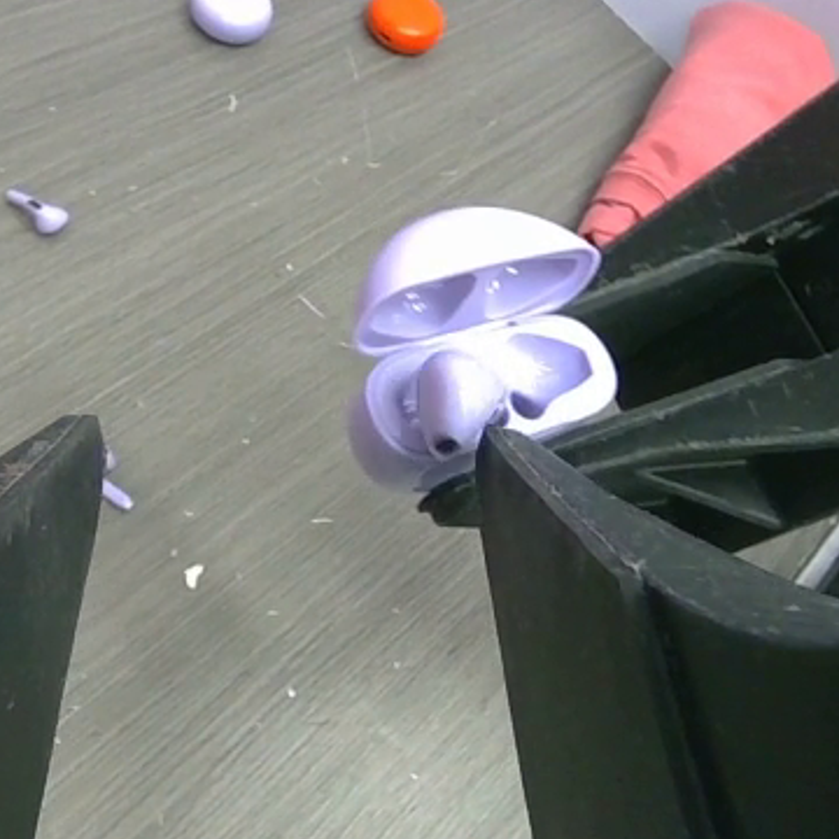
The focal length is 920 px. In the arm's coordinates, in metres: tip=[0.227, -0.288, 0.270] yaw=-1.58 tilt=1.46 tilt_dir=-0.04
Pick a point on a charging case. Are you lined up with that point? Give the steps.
Charging case: pixel (476, 280)
Going straight down, the gripper lands at: (107, 718)
Error right in the picture ≈ 0.026 m
Error up in the picture ≈ 0.022 m
Picture right, in the arm's axes = (cos(yaw), sin(yaw)) = (cos(-1.58), sin(-1.58)) = (-0.009, -1.000)
Picture up, in the arm's axes = (-sin(yaw), cos(yaw)) = (1.000, -0.009)
Move = error right · picture right + error up · picture up = 0.026 · (-0.009, -1.000) + 0.022 · (1.000, -0.009) = (0.022, -0.026) m
Target = tip + move = (0.227, -0.288) + (0.022, -0.026) = (0.249, -0.314) m
Length of the move = √(0.022² + (-0.026)²) = 0.034 m
Lined up (within 0.02 m)? 0.034 ≥ 0.02, so no
